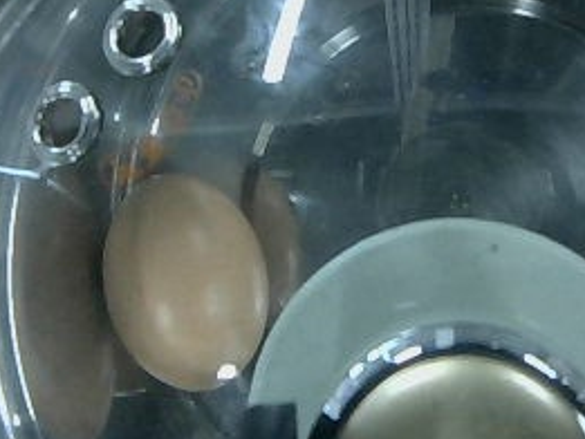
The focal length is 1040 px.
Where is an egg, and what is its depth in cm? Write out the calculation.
Location: (187, 283)
Opposite edges: (186, 175), (186, 388)
Span in the image = 388 - 175 = 213 px
Physical span: about 5.1 cm
Depth = focal length * physical span / span in the image = 1040 * 5.1 / 213 = 24.9 cm
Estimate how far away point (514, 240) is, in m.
0.161
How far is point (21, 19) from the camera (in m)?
0.209
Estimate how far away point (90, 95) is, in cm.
23.0
